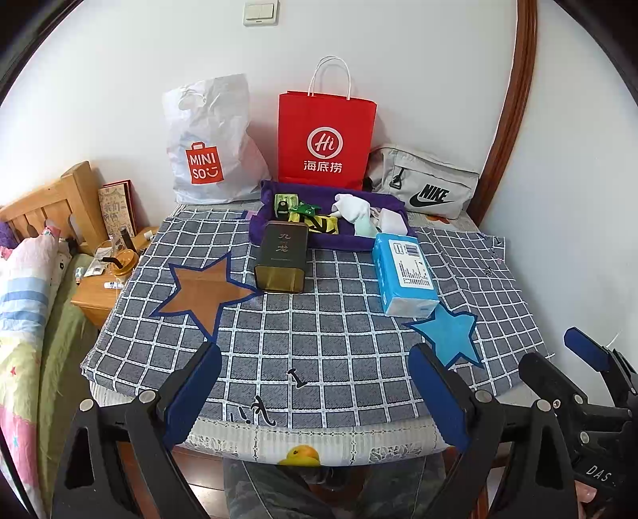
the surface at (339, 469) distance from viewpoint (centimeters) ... 57
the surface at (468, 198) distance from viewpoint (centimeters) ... 61
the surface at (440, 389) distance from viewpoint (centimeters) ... 8
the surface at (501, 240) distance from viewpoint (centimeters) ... 61
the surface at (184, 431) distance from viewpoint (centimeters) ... 7
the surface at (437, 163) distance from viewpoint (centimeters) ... 56
